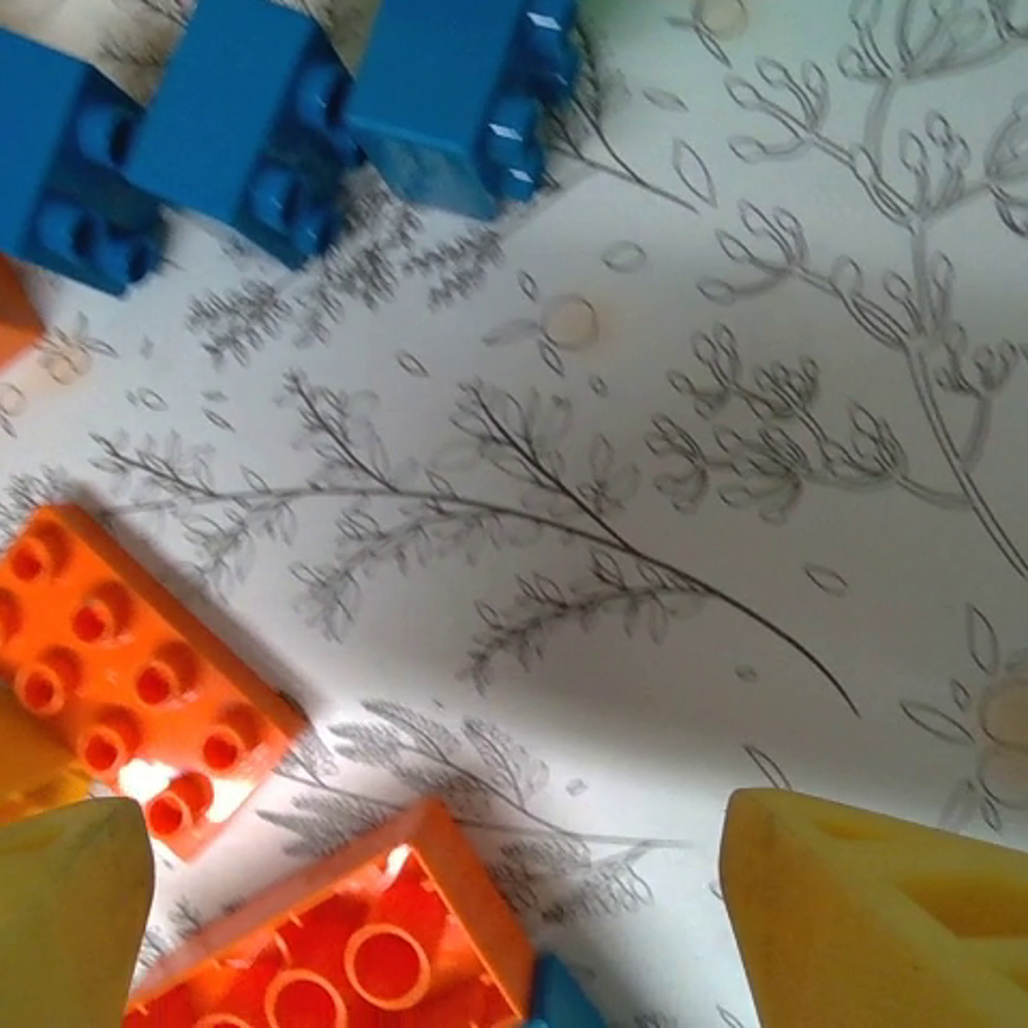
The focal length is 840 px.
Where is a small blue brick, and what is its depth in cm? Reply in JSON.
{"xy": [26, 180], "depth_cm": 12.6}
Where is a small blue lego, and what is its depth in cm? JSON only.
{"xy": [459, 76], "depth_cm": 11.2}
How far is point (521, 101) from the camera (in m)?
0.12
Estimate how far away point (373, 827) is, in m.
0.15
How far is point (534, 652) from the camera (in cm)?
14.3
